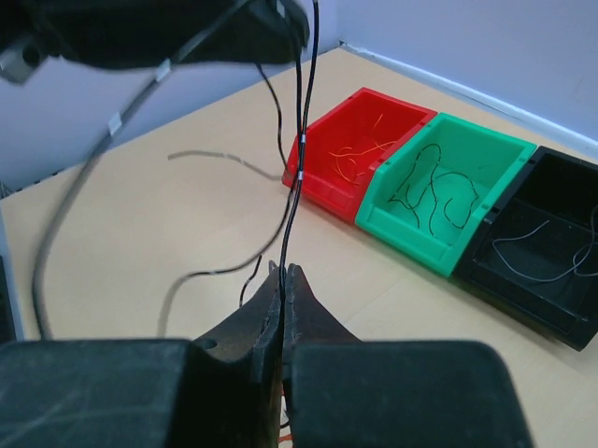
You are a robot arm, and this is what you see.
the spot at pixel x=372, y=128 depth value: 55.2 centimeters
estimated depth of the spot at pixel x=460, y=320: 36.3 centimeters
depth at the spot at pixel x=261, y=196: 51.5 centimeters
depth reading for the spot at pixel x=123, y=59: 13.6 centimeters
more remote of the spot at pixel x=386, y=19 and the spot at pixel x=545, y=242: The spot at pixel x=386, y=19
